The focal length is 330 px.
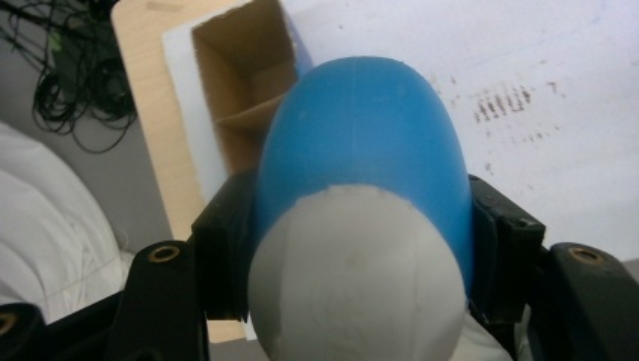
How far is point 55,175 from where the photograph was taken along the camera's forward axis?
1338mm

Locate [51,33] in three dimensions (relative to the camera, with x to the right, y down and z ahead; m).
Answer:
(-1.076, -0.592, 1.305)

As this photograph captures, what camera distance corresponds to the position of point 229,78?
0.41 metres

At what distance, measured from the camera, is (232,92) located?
15.92 inches

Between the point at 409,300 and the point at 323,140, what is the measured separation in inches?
1.48

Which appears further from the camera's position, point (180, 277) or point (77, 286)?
point (77, 286)

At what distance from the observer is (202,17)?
1.702ft

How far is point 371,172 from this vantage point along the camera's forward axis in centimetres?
7.0

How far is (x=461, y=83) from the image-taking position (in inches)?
17.29

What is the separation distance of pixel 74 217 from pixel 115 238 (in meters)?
0.17

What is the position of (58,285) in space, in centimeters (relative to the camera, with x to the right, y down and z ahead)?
(-105.3, 42.0, 130.4)

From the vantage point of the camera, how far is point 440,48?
443 mm

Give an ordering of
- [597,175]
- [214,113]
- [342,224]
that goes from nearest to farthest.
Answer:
1. [342,224]
2. [214,113]
3. [597,175]

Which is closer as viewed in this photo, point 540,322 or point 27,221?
point 540,322

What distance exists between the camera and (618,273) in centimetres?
6.5

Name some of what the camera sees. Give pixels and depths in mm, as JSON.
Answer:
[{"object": "blue bottle", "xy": [362, 143], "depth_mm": 72}, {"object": "box", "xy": [241, 83], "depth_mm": 444}]

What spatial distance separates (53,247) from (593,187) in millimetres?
1683

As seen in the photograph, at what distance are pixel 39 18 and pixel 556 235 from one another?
1831 millimetres
